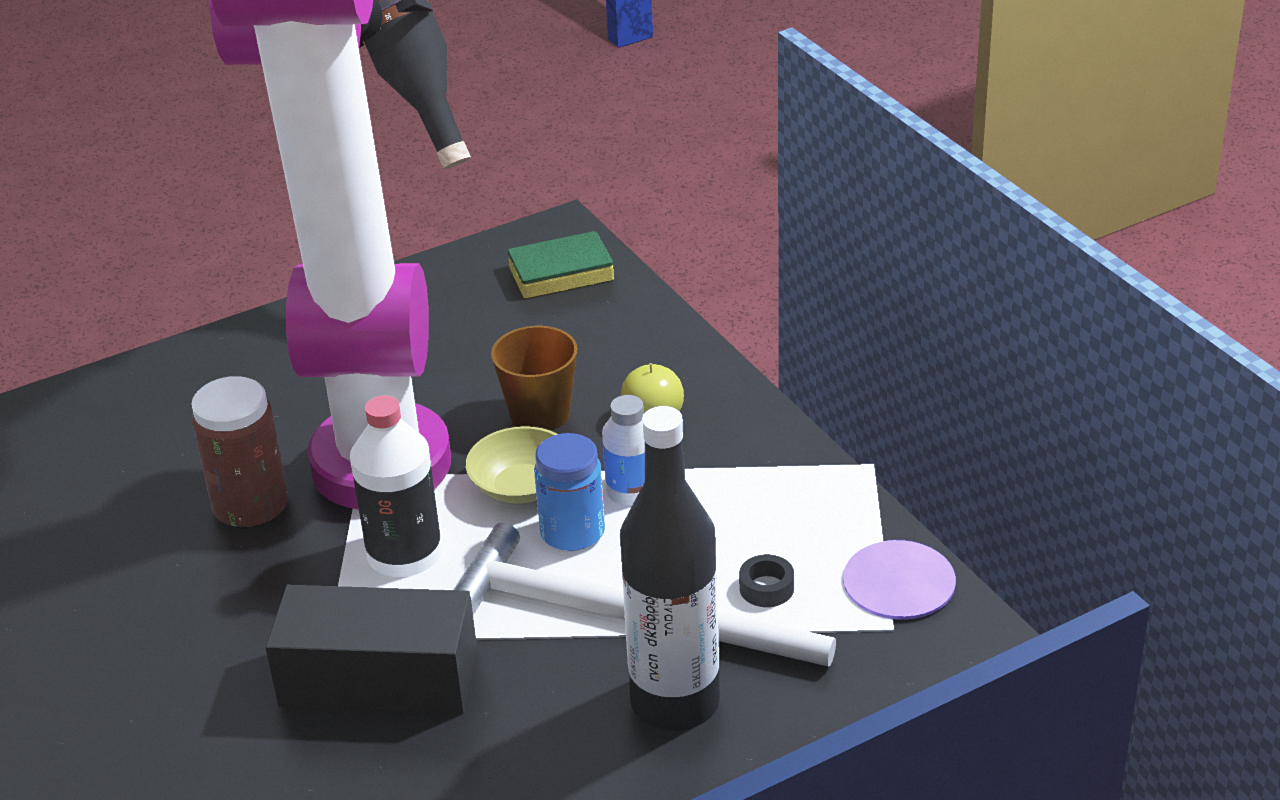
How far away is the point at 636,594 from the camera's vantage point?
1610mm

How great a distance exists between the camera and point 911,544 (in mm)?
1850

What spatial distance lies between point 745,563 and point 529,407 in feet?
0.978

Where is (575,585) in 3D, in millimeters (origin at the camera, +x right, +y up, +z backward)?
(-57, -164, -1794)

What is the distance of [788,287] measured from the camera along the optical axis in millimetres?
2586

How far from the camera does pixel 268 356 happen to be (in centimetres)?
213.3

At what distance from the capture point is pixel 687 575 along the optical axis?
5.206 ft

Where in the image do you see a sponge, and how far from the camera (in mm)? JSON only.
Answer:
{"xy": [560, 264], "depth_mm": 2201}

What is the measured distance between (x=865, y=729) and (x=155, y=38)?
11.044 ft

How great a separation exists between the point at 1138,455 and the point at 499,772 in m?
0.761

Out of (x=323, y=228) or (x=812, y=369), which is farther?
(x=812, y=369)

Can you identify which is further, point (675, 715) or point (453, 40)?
point (453, 40)

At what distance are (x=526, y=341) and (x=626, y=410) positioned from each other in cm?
19.9

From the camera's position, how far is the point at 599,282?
2212 millimetres

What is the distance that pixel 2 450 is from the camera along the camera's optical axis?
202.6 centimetres

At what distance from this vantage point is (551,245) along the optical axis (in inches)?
87.86

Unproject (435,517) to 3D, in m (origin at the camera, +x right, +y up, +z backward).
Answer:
(-0.185, -0.106, -1.843)

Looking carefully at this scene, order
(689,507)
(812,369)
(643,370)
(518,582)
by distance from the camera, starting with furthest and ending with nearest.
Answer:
(812,369) > (643,370) > (518,582) > (689,507)
